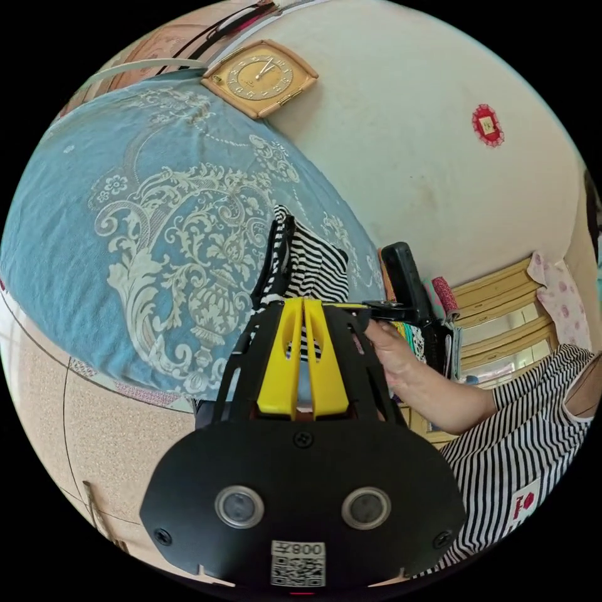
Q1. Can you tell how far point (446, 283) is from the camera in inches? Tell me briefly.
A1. 48.3 inches.

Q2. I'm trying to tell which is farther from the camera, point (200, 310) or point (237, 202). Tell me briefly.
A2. I think point (237, 202).

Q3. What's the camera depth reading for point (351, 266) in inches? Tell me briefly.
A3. Depth: 26.9 inches.

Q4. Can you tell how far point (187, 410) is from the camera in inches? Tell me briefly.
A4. 21.3 inches.

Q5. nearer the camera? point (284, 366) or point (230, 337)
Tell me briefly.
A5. Point (284, 366) is closer to the camera.

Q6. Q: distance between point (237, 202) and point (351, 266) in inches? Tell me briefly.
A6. Best guess: 19.7 inches.

